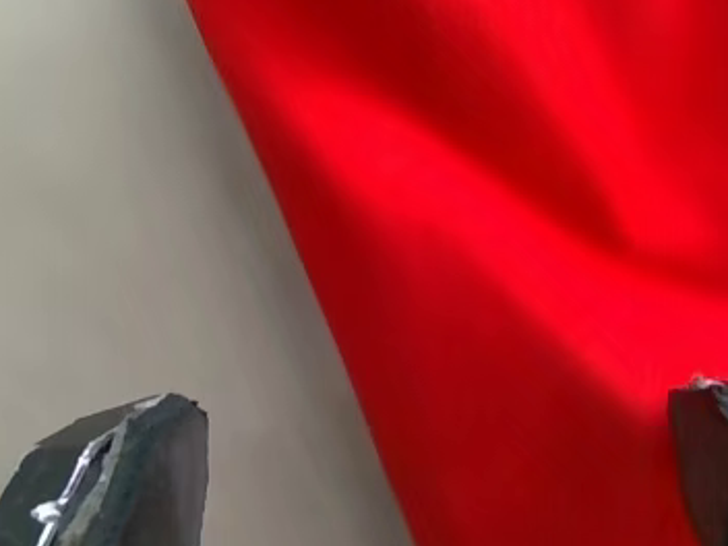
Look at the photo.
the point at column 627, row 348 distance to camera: 11 cm
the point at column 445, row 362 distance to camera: 11 cm
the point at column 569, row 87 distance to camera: 13 cm
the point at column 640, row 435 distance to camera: 10 cm
